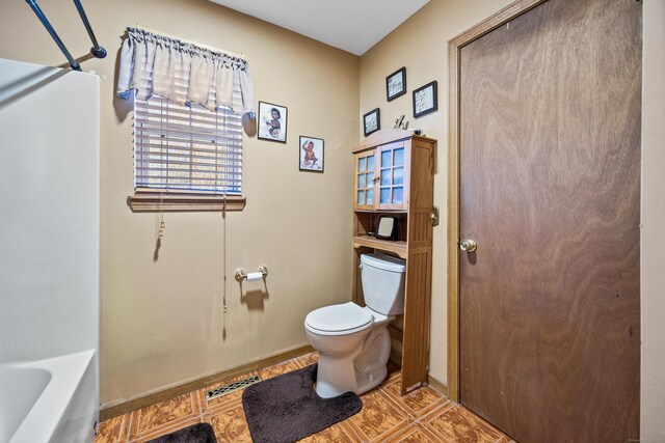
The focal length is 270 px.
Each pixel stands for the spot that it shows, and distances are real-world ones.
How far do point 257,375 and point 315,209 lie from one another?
123cm

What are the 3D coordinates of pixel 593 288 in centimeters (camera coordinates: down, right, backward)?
(27, 104, -107)

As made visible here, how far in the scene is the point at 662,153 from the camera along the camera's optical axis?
864 millimetres

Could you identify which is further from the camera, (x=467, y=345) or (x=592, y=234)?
(x=467, y=345)

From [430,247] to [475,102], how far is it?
86cm

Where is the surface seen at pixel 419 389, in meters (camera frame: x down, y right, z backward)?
(1.06, 0.55, -1.68)

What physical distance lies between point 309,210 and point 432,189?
35.0 inches

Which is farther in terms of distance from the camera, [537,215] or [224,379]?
[224,379]

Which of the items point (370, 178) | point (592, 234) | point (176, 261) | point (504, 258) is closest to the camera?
point (592, 234)

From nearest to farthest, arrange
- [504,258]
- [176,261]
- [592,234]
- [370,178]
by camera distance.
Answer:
1. [592,234]
2. [504,258]
3. [176,261]
4. [370,178]

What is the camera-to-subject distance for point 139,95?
1435 millimetres

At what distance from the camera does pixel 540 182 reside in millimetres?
1202

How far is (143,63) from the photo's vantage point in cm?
144

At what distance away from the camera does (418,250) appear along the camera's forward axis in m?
1.61

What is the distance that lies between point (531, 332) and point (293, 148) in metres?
1.75

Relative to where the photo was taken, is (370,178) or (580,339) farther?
(370,178)

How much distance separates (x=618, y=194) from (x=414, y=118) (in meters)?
1.12

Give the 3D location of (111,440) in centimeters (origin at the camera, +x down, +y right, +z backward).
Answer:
(107, -108, -131)

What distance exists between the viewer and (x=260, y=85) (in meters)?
1.81

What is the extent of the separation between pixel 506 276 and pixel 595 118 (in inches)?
29.7

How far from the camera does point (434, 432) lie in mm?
1363

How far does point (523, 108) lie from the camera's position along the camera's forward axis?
1.26 m

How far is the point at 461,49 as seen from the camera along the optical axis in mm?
1513
